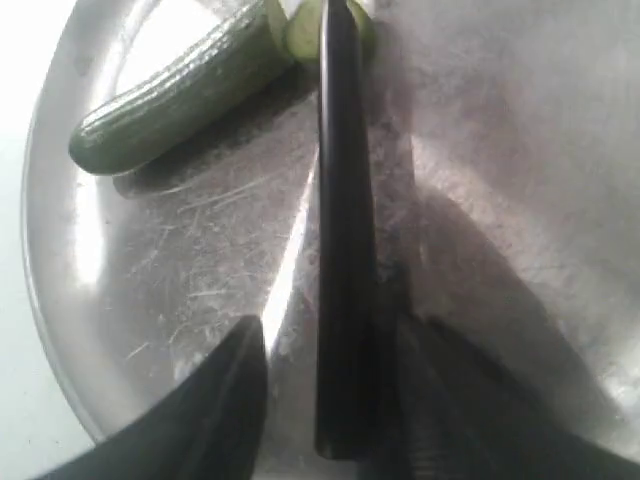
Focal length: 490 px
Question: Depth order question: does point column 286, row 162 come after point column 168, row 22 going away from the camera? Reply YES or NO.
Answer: NO

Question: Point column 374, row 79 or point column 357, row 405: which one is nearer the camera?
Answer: point column 357, row 405

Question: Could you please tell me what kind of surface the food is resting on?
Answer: It is resting on a shiny, scratched metal tray or plate with a curved rim.

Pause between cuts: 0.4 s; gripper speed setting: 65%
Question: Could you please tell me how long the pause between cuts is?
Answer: The pause between cuts is 0.4 s.

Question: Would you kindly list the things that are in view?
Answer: Cut cucumber, long dark object, metal tray, gripper fingers

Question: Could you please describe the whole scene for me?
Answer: A long, dark, narrow object, which may be a knife seen along its handle or edge, is held near dark, blurry gripper fingers. Behind it, a green cucumber that appears to be cut lies on a shiny, scratched metal surface with a rounded edge.

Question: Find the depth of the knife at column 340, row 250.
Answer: approximately 11.0 cm

